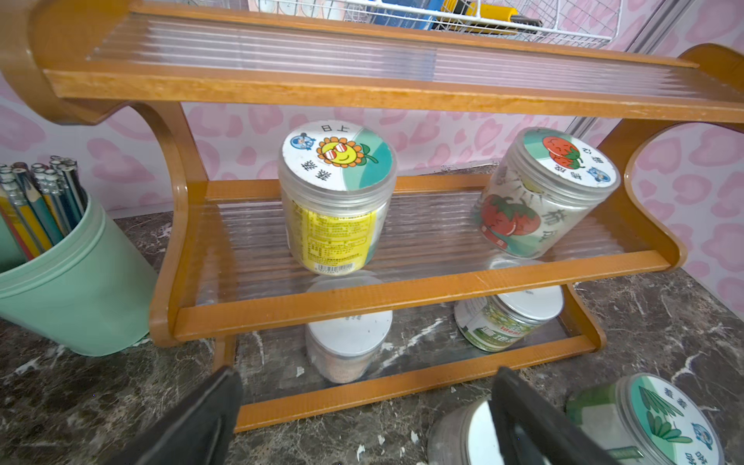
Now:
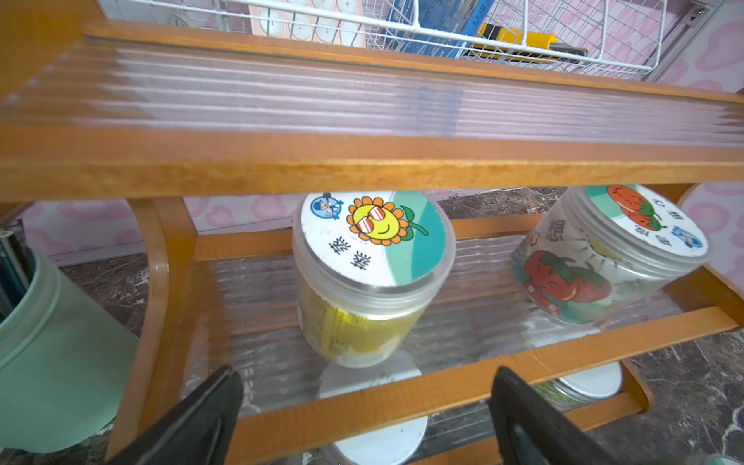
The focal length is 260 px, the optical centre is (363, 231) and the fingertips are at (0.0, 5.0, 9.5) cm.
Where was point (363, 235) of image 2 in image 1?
[327, 160]
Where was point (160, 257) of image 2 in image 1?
[180, 180]
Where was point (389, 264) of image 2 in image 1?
[344, 178]
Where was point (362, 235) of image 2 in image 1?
[326, 160]
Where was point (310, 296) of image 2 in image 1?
[291, 209]
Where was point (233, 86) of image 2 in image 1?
[234, 46]
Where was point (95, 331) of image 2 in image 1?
[130, 260]
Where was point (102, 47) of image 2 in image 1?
[141, 19]
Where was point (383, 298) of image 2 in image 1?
[337, 198]
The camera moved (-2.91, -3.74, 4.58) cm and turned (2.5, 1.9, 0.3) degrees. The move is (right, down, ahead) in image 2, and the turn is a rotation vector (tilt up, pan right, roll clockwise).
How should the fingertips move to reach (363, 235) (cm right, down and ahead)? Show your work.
In image 1: (327, 160)
Lens distortion: small, but non-square pixels can throw off triangulation
Depth by eye ≈ 12.3 cm
Right of the camera = (x - centre x) × depth / focal length = (363 - 363) × 12.3 / 260 = 0.0 cm
Down from the camera = (y - centre y) × depth / focal length = (235 - 231) × 12.3 / 260 = 0.2 cm
Offset = (right, down, depth) - fingertips = (0.0, 0.2, 12.3) - (0.0, 5.0, 9.5) = (0.0, -4.8, 2.8) cm
Would the fingertips close on that exact spot? no
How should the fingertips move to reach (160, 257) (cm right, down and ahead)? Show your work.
In image 1: (180, 180)
Lens distortion: small, but non-square pixels can throw off triangulation
Depth by eye ≈ 15.1 cm
Right of the camera = (x - centre x) × depth / focal length = (160 - 363) × 15.1 / 260 = -11.8 cm
Down from the camera = (y - centre y) × depth / focal length = (257 - 231) × 15.1 / 260 = 1.5 cm
Offset = (right, down, depth) - fingertips = (-11.8, 1.5, 15.1) - (0.0, 5.0, 9.5) = (-11.8, -3.5, 5.6) cm
Would the fingertips close on that exact spot? no
